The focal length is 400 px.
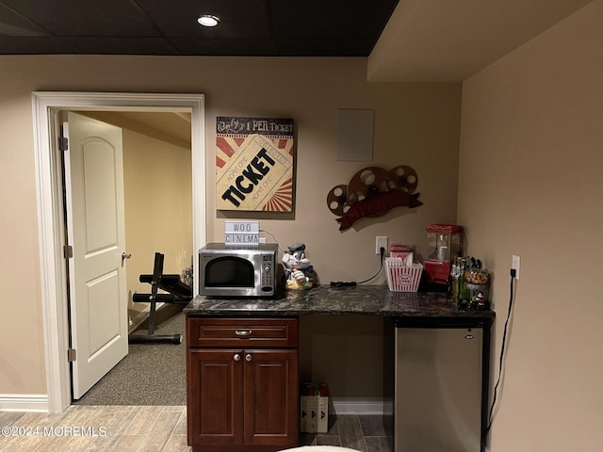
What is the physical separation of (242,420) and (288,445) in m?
0.30

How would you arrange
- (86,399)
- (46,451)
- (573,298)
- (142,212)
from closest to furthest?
(573,298), (46,451), (86,399), (142,212)

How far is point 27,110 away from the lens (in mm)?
2605

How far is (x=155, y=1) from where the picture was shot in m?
1.83

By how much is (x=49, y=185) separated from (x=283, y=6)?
190 centimetres

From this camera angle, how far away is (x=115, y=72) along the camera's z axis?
2607 mm

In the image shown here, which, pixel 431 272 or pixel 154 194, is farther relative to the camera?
pixel 154 194

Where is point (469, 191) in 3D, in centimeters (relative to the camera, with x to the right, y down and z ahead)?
(105, -21, 252)

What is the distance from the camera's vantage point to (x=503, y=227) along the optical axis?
2109mm

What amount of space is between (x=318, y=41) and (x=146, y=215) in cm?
320

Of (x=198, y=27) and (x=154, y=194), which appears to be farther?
(x=154, y=194)

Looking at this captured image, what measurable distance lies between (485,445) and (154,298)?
10.3 feet

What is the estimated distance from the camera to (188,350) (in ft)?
7.28

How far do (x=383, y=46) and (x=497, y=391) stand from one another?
1.93 m

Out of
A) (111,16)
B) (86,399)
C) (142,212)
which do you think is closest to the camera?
(111,16)

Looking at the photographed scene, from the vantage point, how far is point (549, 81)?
1.71 m

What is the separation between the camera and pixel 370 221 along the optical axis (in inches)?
106

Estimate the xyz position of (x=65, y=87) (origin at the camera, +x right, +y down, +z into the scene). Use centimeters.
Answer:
(-152, -89, 260)

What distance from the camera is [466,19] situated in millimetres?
1623

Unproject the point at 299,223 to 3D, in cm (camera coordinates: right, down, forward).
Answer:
(-2, -2, 271)

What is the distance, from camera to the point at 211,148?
8.72ft

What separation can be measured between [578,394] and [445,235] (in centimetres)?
123

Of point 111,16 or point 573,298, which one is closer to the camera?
point 573,298
